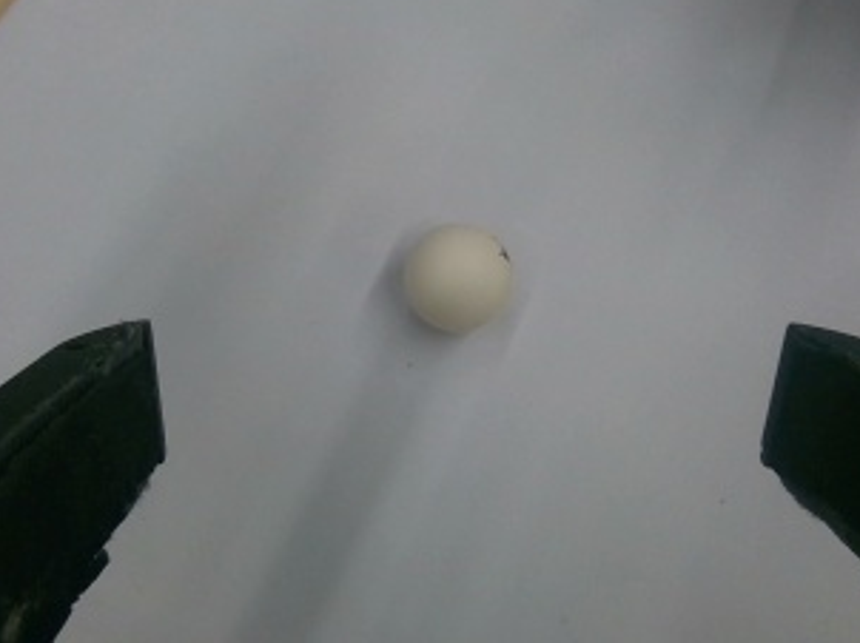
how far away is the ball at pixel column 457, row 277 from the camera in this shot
21.8 centimeters
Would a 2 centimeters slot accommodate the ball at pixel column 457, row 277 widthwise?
no
